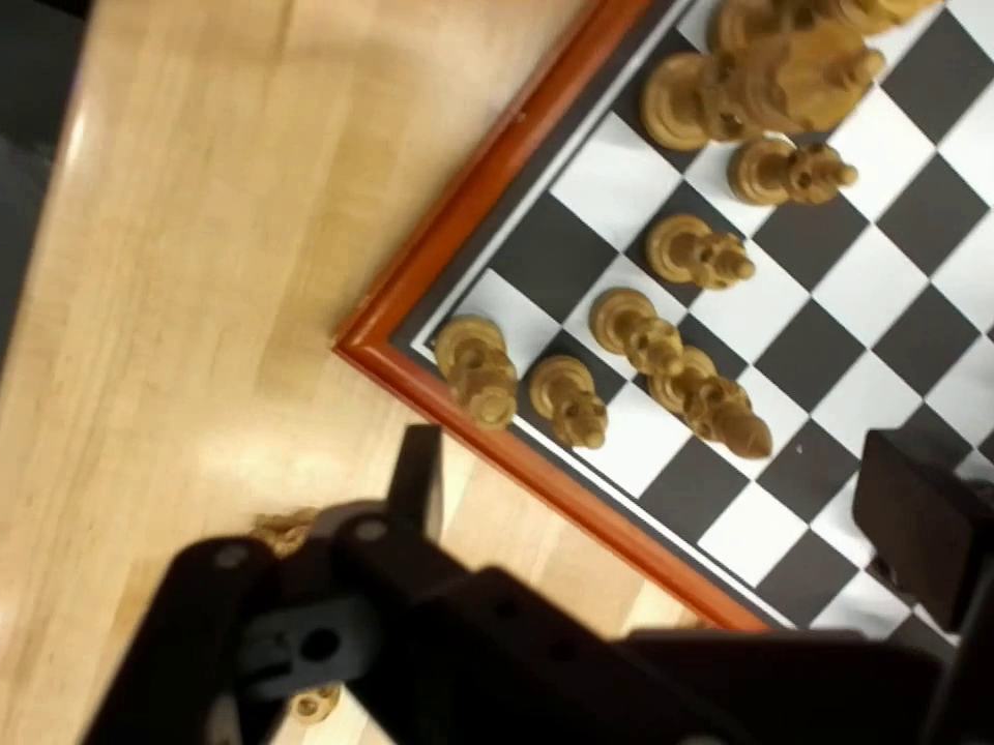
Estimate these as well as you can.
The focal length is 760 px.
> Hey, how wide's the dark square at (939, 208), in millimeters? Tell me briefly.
Edge to edge, the dark square at (939, 208) spans 39mm.
